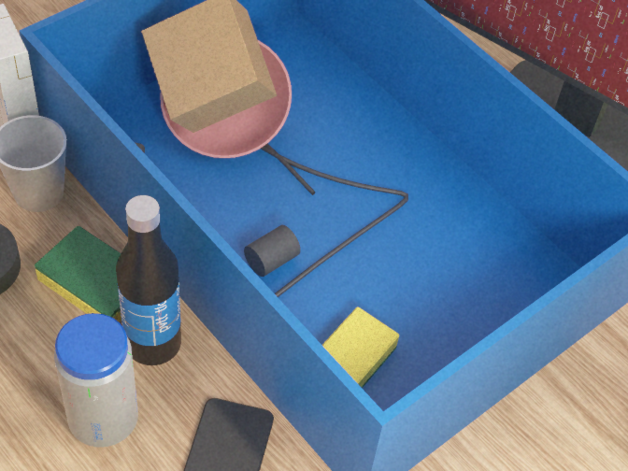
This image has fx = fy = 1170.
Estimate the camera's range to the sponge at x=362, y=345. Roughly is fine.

1.2 metres

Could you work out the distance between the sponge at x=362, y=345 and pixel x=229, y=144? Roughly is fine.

0.3 metres

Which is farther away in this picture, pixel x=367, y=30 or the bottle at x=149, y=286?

Pixel x=367, y=30

